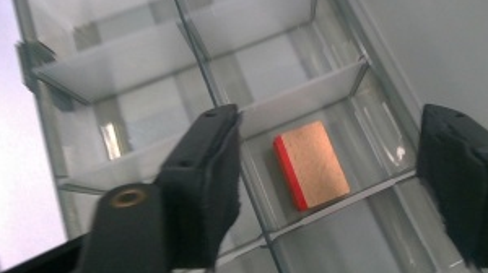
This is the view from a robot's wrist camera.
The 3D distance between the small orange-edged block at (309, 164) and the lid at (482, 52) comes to 11.3 cm.
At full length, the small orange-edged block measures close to 3.4 cm.
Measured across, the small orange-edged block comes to 2.4 cm.
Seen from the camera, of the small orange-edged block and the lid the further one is the lid.
